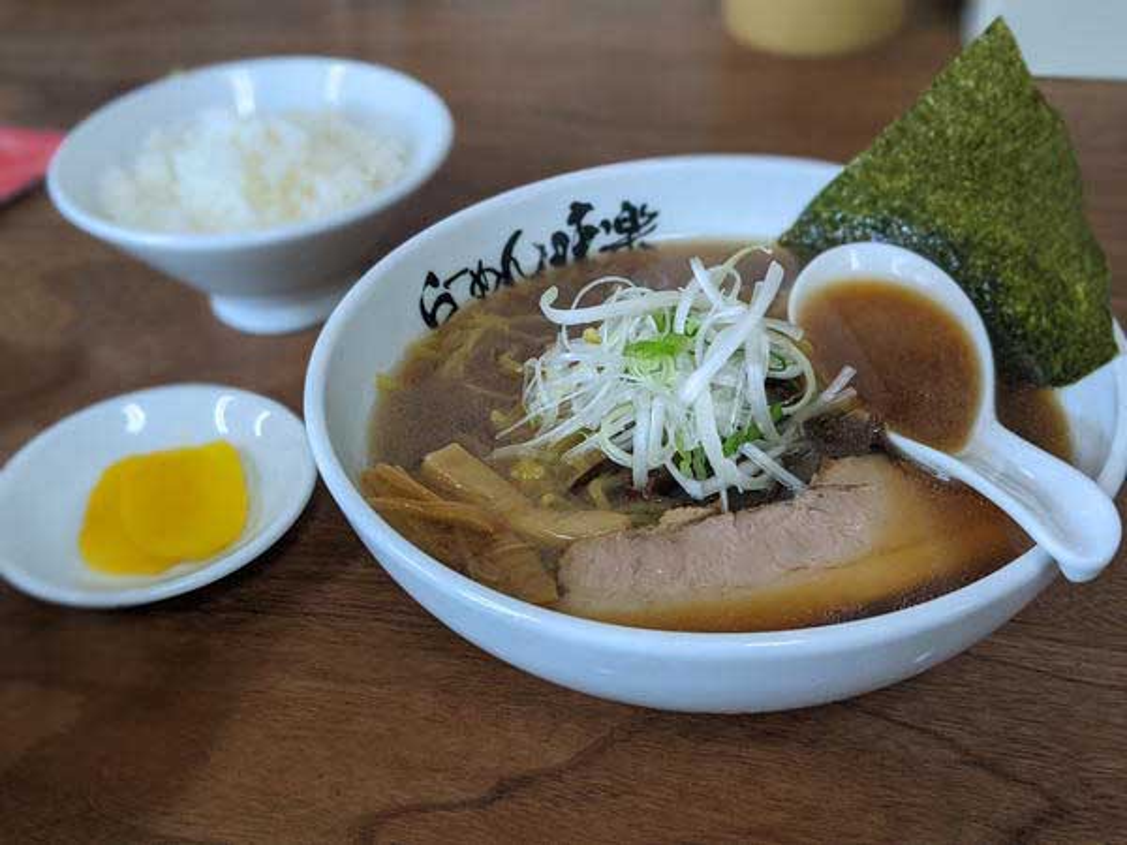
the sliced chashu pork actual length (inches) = 4
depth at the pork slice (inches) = 15
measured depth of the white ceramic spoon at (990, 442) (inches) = 17
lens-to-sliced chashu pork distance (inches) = 15
